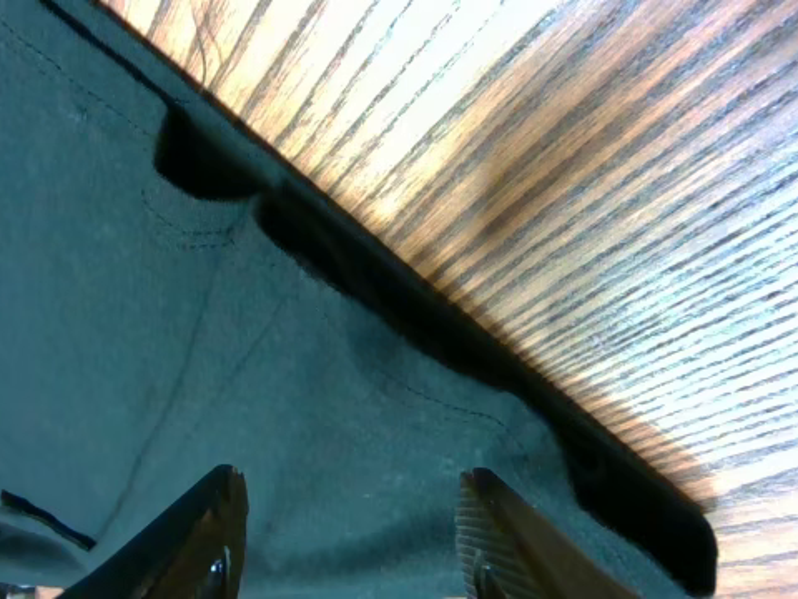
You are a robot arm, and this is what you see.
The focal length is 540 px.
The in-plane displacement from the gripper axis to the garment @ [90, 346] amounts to 10.1 cm left and 3.3 cm down.
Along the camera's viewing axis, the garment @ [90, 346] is 20.9 cm out.
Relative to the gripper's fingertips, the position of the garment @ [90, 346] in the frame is higher.
